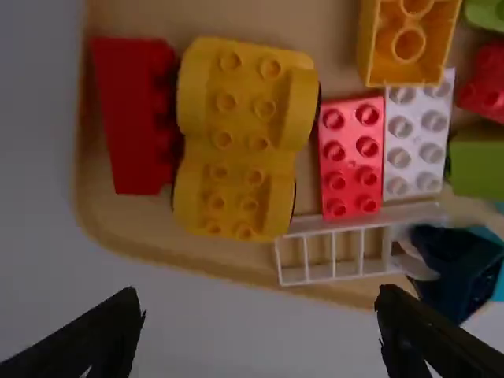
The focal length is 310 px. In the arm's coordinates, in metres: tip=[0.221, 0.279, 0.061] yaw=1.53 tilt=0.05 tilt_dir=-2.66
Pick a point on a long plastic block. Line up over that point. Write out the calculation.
Long plastic block: at (419, 112)
Where the gripper would land: (263, 217)
Error right in the picture ≈ 0.074 m
Error up in the picture ≈ 0.046 m
Picture right, in the arm's axes = (cos(yaw), sin(yaw)) = (cos(1.53), sin(1.53)) = (0.041, 0.999)
Picture up, in the arm's axes = (-sin(yaw), cos(yaw)) = (-0.999, 0.041)
Move = error right × picture right + error up × picture up = 0.074 × (0.041, 0.999) + 0.046 × (-0.999, 0.041) = (-0.043, 0.076) m
Goal = tip + move = (0.221, 0.279) + (-0.043, 0.076) = (0.178, 0.355) m
Distance to move = √((-0.043)² + 0.076²) = 0.087 m
Lined up before the move (within 0.02 m)? 0.087 ≥ 0.02, so no
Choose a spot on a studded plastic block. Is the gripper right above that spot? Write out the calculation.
Studded plastic block: at (247, 98)
Where the gripper would land: (263, 217)
Error right in the picture ≈ -0.005 m
Error up in the picture ≈ 0.055 m
Picture right, in the arm's axes = (cos(yaw), sin(yaw)) = (cos(1.53), sin(1.53)) = (0.041, 0.999)
Picture up, in the arm's axes = (-sin(yaw), cos(yaw)) = (-0.999, 0.041)
Move = error right × picture right + error up × picture up = -0.005 × (0.041, 0.999) + 0.055 × (-0.999, 0.041) = (-0.055, -0.003) m
Goal = tip + move = (0.221, 0.279) + (-0.055, -0.003) = (0.166, 0.276) m
Distance to move = √((-0.055)² + (-0.003)²) = 0.055 m
Lined up (within 0.02 m)? 0.055 ≥ 0.02, so no
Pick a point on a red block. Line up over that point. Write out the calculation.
Red block: at (135, 70)
Where the gripper would land: (263, 217)
Error right in the picture ≈ -0.048 m
Error up in the picture ≈ 0.066 m
Picture right, in the arm's axes = (cos(yaw), sin(yaw)) = (cos(1.53), sin(1.53)) = (0.041, 0.999)
Picture up, in the arm's axes = (-sin(yaw), cos(yaw)) = (-0.999, 0.041)
Move = error right × picture right + error up × picture up = -0.048 × (0.041, 0.999) + 0.066 × (-0.999, 0.041) = (-0.068, -0.045) m
Goal = tip + move = (0.221, 0.279) + (-0.068, -0.045) = (0.153, 0.234) m
Distance to move = √((-0.068)² + (-0.045)²) = 0.082 m
Lined up before the move (within 0.02 m)? 0.082 ≥ 0.02, so no
